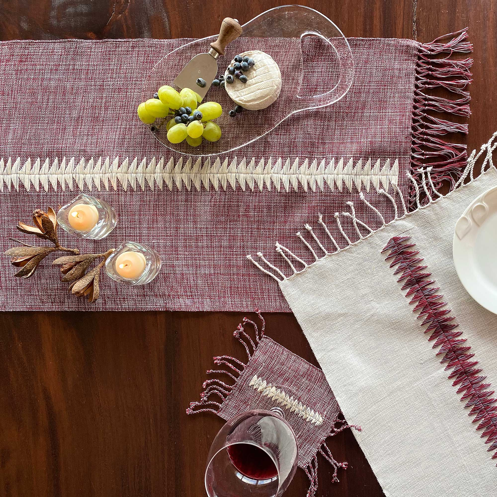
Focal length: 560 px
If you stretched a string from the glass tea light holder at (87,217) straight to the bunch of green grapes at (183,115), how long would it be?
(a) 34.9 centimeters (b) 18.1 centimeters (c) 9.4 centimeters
b
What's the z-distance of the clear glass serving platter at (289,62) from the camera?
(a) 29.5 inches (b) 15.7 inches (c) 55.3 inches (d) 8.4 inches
a
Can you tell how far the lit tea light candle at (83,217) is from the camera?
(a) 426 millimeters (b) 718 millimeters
b
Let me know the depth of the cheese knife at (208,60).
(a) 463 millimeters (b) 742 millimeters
b
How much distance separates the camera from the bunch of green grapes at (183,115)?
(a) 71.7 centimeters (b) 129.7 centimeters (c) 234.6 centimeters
a
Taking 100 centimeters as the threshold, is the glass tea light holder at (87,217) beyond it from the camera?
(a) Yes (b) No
b
